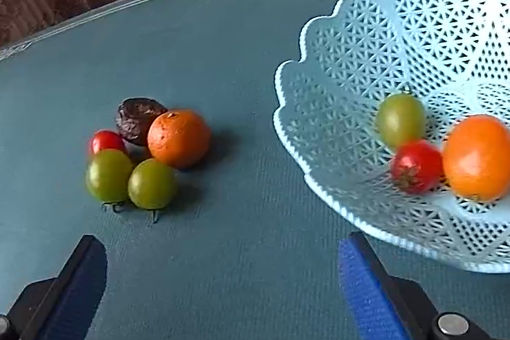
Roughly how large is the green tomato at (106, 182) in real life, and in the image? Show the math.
Real size ≈ 3.5 cm
Endpoints: (102, 202), (114, 149)
Size in the image = √((114 - 102)² + (202 - 149)²) = 54 px
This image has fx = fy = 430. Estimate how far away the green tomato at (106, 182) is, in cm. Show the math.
Distance from the camera = focal length × real size / size in the image = 430 × 3.5 / 54 = 27.9 cm
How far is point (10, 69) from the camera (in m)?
0.535
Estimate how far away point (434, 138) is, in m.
0.216
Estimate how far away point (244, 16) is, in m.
0.406
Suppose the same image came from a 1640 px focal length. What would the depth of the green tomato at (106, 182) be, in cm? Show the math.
Distance from the camera = focal length × real size / size in the image = 1640 × 3.5 / 54 = 106.3 cm
